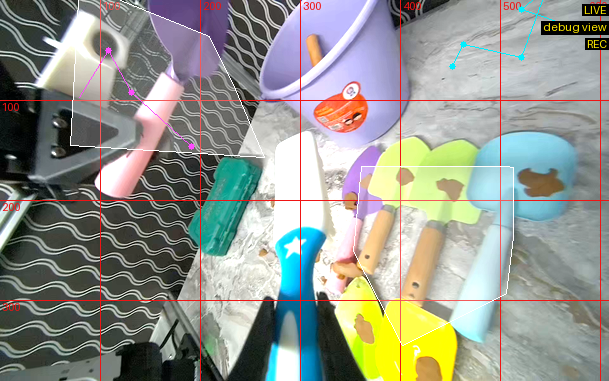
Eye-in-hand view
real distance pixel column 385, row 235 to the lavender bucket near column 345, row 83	0.189m
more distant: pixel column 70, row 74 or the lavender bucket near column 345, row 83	the lavender bucket near column 345, row 83
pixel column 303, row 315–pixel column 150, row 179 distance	0.690m
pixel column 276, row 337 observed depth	0.072m
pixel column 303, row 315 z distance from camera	0.081m
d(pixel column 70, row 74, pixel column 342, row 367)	0.281m
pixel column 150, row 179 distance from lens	0.621m
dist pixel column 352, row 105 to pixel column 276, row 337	0.286m
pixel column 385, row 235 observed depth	0.278m
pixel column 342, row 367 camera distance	0.060m
